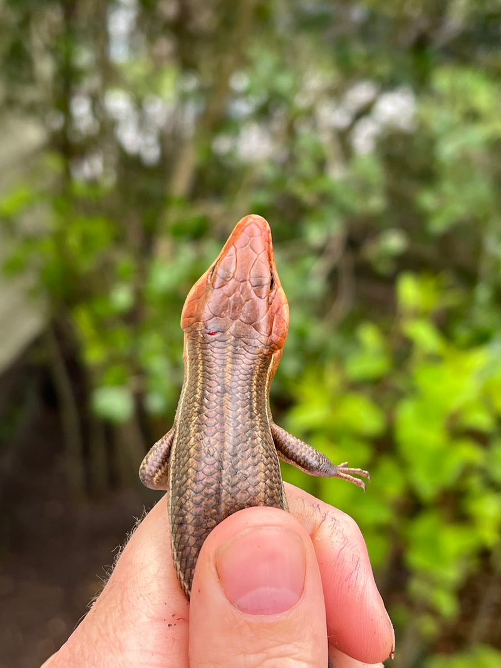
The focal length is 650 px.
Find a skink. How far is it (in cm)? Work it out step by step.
Location: (230, 400)
Opposite edges: (188, 595), (254, 216)
Size in the image = √((254 - 188)² + (595 - 216)²) = 385 px
Real size ≈ 6.4 cm
Distance = focal length · real size / size in the image = 650 · 6.4 / 385 = 10.8 cm
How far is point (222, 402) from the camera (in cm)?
10.4
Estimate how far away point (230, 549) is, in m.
0.093
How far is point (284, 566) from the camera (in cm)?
9.4
